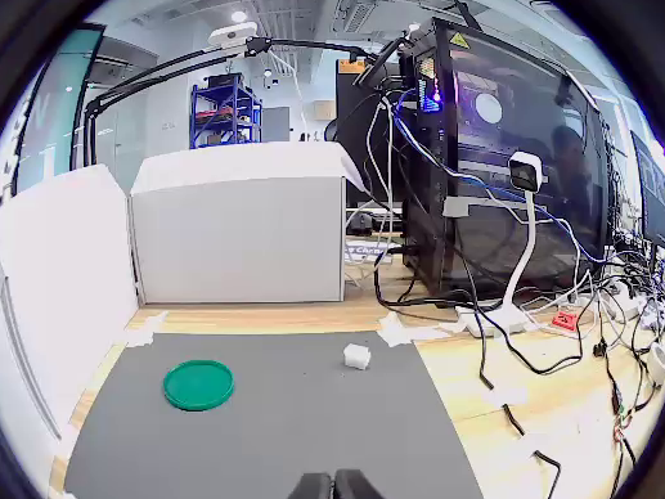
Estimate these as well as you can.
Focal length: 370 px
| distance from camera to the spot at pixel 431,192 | 54.2 cm |
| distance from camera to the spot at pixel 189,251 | 52.6 cm |
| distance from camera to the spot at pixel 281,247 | 53.6 cm |
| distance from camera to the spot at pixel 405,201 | 66.8 cm |
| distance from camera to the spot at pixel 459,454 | 25.2 cm |
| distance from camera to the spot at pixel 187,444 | 26.1 cm |
